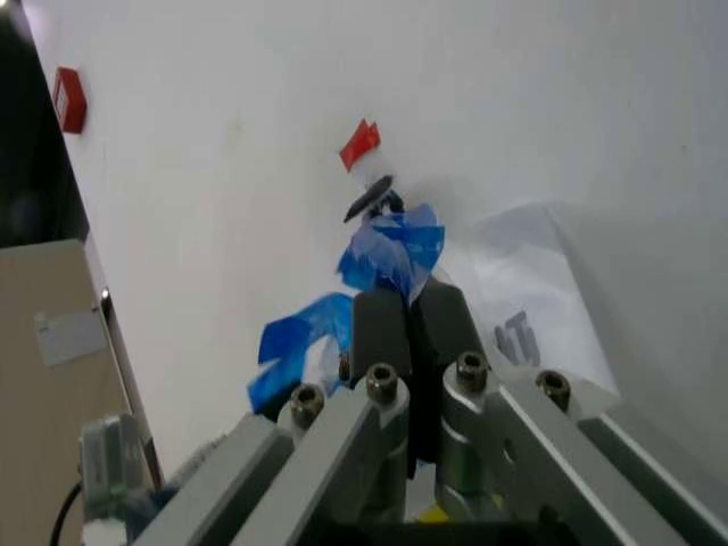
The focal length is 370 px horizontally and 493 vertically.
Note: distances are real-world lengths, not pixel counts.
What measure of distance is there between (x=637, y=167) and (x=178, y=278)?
74.3 cm

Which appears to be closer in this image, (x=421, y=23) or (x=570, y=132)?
(x=570, y=132)

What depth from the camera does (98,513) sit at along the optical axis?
0.236 meters

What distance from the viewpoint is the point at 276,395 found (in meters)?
0.282

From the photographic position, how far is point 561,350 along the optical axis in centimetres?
27.9

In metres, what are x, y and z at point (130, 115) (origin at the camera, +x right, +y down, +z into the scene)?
(-0.495, -0.265, 0.789)

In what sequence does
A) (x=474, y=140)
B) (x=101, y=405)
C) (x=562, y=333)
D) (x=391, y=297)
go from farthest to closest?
(x=101, y=405)
(x=474, y=140)
(x=562, y=333)
(x=391, y=297)

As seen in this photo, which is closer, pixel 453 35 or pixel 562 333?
pixel 562 333

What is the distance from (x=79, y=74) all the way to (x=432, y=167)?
0.997 m

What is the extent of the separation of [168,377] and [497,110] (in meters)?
0.763

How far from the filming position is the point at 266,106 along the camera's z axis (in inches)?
21.70

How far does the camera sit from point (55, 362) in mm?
1937

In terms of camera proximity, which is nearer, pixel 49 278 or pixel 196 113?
pixel 196 113

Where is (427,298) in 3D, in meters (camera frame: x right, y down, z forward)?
(0.021, 0.005, 0.119)

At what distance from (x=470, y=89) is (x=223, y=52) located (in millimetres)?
417

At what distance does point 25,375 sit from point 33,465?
340 mm

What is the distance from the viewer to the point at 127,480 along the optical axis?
0.248 metres

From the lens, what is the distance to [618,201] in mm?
316

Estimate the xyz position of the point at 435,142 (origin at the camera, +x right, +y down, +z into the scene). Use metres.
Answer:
(0.083, -0.113, 0.408)

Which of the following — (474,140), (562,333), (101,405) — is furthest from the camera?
(101,405)

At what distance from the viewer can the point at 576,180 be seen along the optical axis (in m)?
0.333

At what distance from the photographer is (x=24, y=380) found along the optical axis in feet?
5.983

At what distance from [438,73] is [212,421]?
2.040ft
